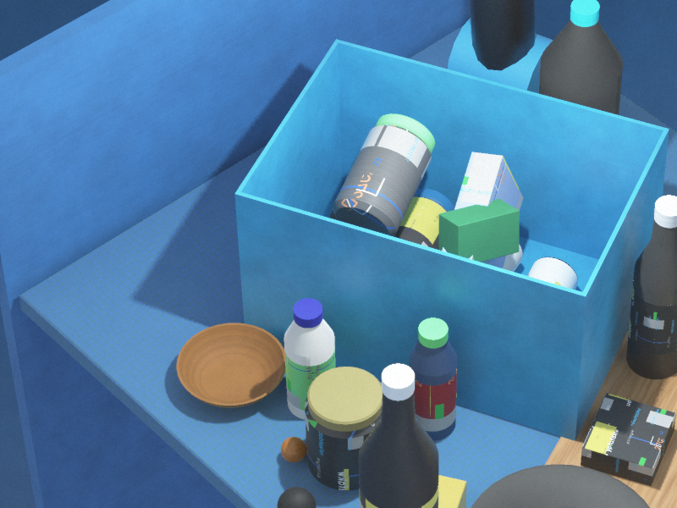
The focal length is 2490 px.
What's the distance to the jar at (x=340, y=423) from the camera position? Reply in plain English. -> From the viewpoint of this photo, the jar at (x=340, y=423) is 2.48 m away.
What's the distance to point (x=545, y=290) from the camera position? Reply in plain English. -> From the viewpoint of this photo, point (x=545, y=290) is 2.46 m away.
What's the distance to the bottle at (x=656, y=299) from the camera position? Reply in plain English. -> From the viewpoint of this photo, the bottle at (x=656, y=299) is 2.56 m away.
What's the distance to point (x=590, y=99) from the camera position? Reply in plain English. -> From the viewpoint of this photo, point (x=590, y=99) is 2.64 m away.
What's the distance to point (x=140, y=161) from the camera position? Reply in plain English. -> From the viewpoint of this photo, point (x=140, y=161) is 2.79 m away.
